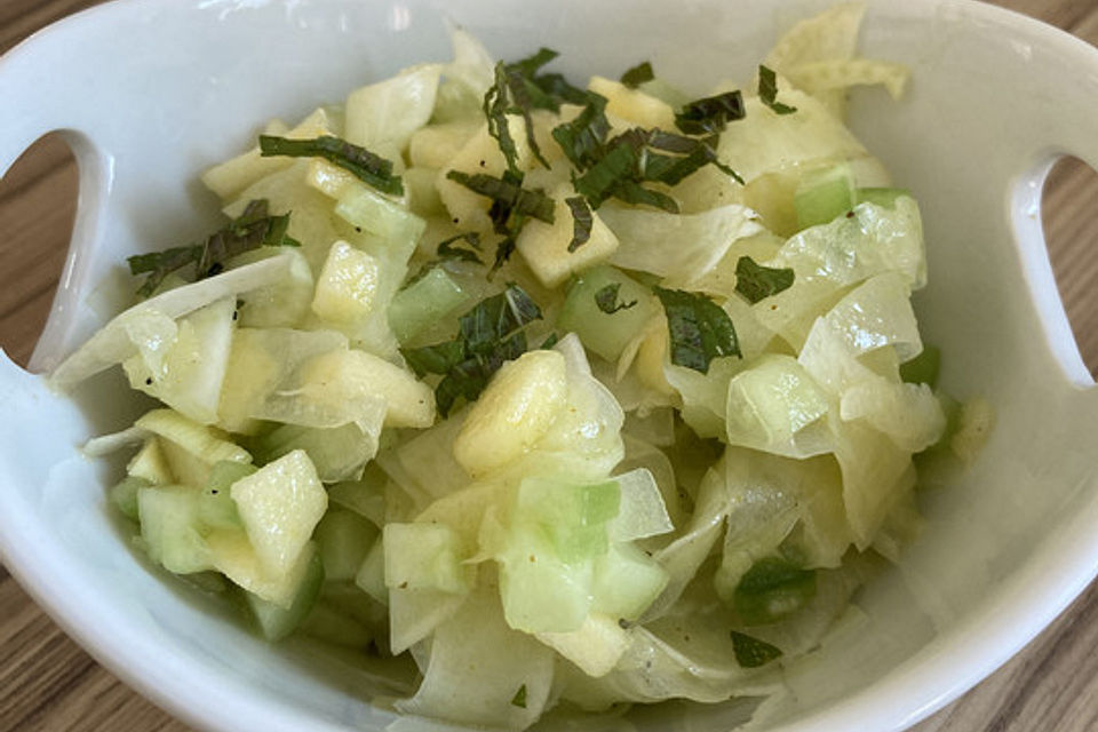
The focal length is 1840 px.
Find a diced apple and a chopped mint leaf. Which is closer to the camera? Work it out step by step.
Diced apple: pixel (512, 412), depth: about 28.2 cm
Chopped mint leaf: pixel (214, 247), depth: about 31.9 cm
Comparison: 28.2 < 31.9
Answer: diced apple
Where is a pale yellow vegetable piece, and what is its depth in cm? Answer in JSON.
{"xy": [367, 384], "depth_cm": 29.1}
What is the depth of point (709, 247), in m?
0.305
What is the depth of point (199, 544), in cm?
28.7
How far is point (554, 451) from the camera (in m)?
0.283
